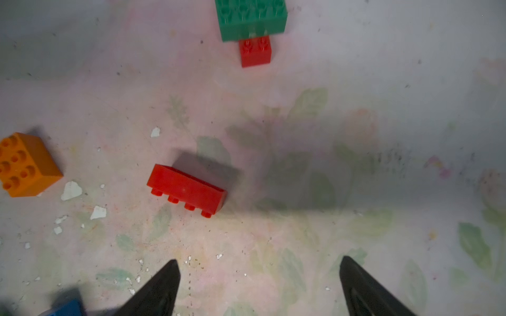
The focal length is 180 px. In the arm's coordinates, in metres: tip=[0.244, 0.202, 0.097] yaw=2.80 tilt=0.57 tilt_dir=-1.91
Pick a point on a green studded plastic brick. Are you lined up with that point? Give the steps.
Green studded plastic brick: at (248, 19)
Where the gripper would land: (256, 226)
Offset right in the picture ≈ -0.009 m
Offset up in the picture ≈ 0.179 m
Picture right, in the arm's axes = (cos(yaw), sin(yaw)) = (cos(2.80), sin(2.80)) = (-0.942, 0.335)
Picture up, in the arm's axes = (-sin(yaw), cos(yaw)) = (-0.335, -0.942)
Move = offset right × picture right + offset up × picture up = -0.009 × (-0.942, 0.335) + 0.179 × (-0.335, -0.942) = (-0.051, -0.172) m
Target = tip + move = (0.244, 0.202) + (-0.051, -0.172) = (0.193, 0.030) m
Distance to move = √((-0.051)² + (-0.172)²) = 0.179 m
Lined up (within 0.02 m)? 0.179 ≥ 0.02, so no
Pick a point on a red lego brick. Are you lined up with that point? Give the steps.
Red lego brick: at (169, 181)
Where the gripper would land: (256, 226)
Offset right in the picture ≈ -0.074 m
Offset up in the picture ≈ 0.042 m
Picture right, in the arm's axes = (cos(yaw), sin(yaw)) = (cos(2.80), sin(2.80)) = (-0.942, 0.335)
Picture up, in the arm's axes = (-sin(yaw), cos(yaw)) = (-0.335, -0.942)
Move = offset right × picture right + offset up × picture up = -0.074 × (-0.942, 0.335) + 0.042 × (-0.335, -0.942) = (0.056, -0.064) m
Target = tip + move = (0.244, 0.202) + (0.056, -0.064) = (0.300, 0.138) m
Distance to move = √(0.056² + (-0.064)²) = 0.085 m
Lined up (within 0.02 m)? 0.085 ≥ 0.02, so no
